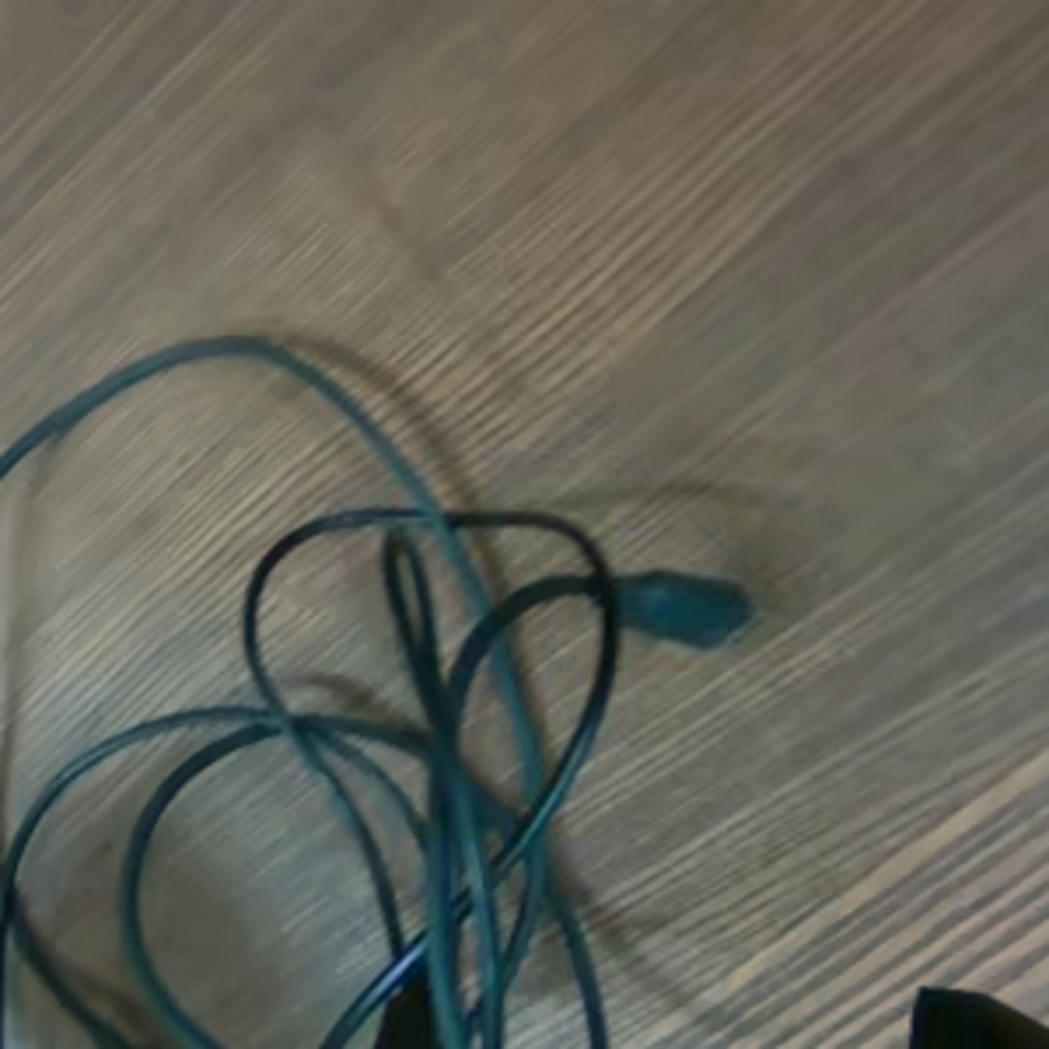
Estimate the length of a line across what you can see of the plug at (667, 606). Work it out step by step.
Physical size ~ 2.9 cm
Edges: (617, 598), (751, 620)
Size in pixels = sqrt((751 - 617)**2 + (620 - 598)**2) = 136 px
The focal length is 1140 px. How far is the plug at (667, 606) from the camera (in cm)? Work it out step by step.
Depth = focal length * physical size / size in pixels = 1140 * 2.9 / 136 = 24.3 cm
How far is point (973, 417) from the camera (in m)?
0.230
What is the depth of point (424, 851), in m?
0.262
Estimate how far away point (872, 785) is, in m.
0.231
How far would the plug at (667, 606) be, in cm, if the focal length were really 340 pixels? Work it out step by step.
Depth = focal length * physical size / size in pixels = 340 * 2.9 / 136 = 7.2 cm
